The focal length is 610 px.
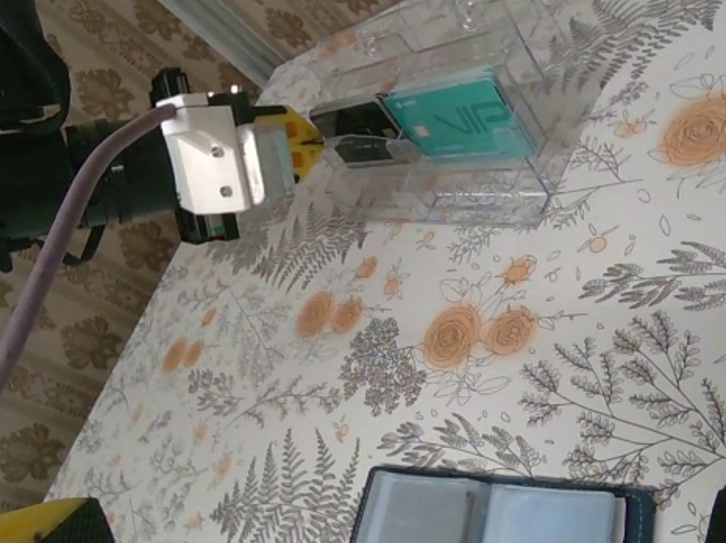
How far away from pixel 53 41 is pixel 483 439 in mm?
721

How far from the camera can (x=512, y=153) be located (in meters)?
0.345

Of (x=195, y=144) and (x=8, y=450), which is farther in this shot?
(x=8, y=450)

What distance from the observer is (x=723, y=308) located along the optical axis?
0.806 ft

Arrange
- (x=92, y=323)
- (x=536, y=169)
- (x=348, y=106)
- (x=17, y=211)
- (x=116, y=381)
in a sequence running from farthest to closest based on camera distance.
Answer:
1. (x=92, y=323)
2. (x=116, y=381)
3. (x=348, y=106)
4. (x=536, y=169)
5. (x=17, y=211)

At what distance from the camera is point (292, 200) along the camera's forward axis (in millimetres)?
606

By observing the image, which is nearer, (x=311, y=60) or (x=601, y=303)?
(x=601, y=303)

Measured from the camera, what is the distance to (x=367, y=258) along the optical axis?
460mm

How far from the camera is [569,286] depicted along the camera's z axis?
31.0cm

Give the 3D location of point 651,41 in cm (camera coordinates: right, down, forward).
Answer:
(17.4, -13.9, 35.9)

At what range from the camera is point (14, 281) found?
720 mm

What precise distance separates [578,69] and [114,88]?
0.616 meters

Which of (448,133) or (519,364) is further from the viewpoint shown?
(448,133)

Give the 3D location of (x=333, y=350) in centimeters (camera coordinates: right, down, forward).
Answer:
(-2.0, 5.5, 43.0)

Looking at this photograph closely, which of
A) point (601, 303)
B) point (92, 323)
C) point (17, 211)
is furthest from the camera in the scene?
point (92, 323)

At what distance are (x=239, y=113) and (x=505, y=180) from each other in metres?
0.173

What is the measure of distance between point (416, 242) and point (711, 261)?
203 mm

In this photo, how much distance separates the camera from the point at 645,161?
1.035 feet

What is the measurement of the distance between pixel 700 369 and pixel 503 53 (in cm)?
18.9

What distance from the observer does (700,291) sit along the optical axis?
257mm

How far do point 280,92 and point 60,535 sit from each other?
77.4cm

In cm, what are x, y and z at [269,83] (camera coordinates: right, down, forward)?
(-12.8, -25.9, 86.0)

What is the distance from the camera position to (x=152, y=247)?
82.2 cm
